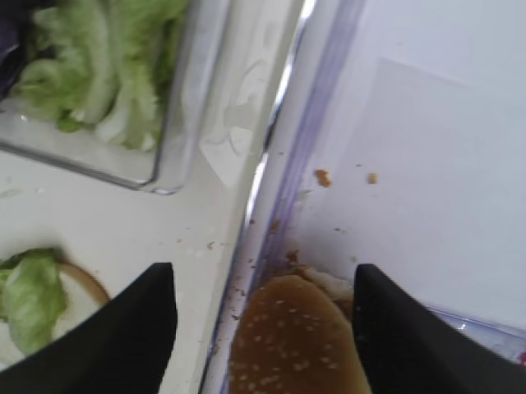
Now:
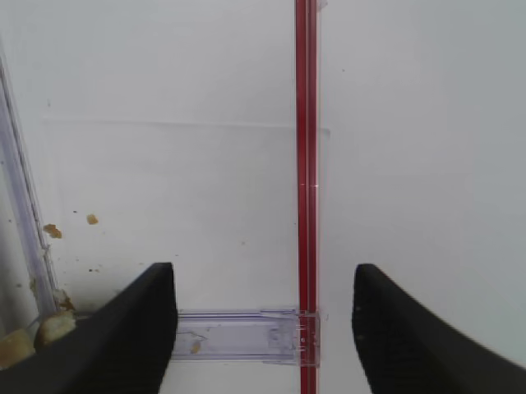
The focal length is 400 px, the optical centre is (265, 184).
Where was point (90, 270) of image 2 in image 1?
[337, 229]
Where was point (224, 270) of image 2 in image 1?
[481, 274]
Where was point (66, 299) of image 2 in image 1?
[295, 250]
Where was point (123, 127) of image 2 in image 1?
[463, 94]
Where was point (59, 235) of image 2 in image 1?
[326, 185]
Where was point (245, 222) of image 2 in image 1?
out of view
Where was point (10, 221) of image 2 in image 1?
[282, 154]
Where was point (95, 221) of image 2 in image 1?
[373, 181]
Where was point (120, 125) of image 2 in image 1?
[461, 90]
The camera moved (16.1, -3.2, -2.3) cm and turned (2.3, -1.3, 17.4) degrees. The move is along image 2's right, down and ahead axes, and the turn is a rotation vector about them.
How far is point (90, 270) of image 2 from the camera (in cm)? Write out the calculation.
Match in image 1: (337, 229)
Lens distortion: small
Corrected for the turn = (337, 229) rotated by (-2.3, 1.3, -17.4) degrees = (359, 220)
Parallax in x = 359 - 90 = 269 px
Pixels from centre = 359 - 265 = 94 px
Depth = (focal length × move right - pixels from centre × move ahead) / parallax = (400 × 16.1 - 94 × (-2.3)) / 269 = (6440 - (-216.2)) / 269 = 6656.2 / 269 = 24.7 cm
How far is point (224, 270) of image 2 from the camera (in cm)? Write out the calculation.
Match in image 1: (481, 274)
Lens distortion: small
Corrected for the turn = (481, 274) rotated by (-2.3, 1.3, -17.4) degrees = (514, 220)
Parallax in x = 514 - 224 = 290 px
Pixels from centre = 514 - 265 = 249 px
Depth = (focal length × move right - pixels from centre × move ahead) / parallax = (400 × 16.1 - 249 × (-2.3)) / 290 = (6440 - (-572.7)) / 290 = 7012.7 / 290 = 24.2 cm
